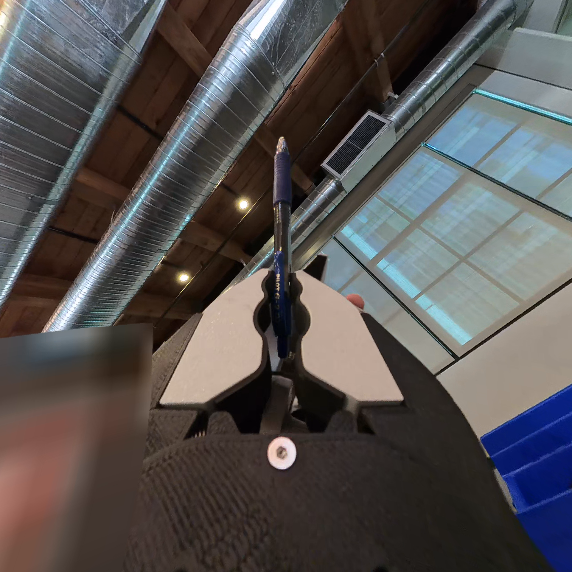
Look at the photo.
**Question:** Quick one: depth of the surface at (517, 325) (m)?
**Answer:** 2.14 metres.

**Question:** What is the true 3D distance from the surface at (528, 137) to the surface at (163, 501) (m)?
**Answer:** 3.78 metres.

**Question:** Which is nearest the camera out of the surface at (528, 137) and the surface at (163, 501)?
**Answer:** The surface at (163, 501).

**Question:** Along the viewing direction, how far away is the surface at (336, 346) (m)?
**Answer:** 0.08 metres.

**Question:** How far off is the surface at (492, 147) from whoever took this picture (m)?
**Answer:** 2.58 metres.

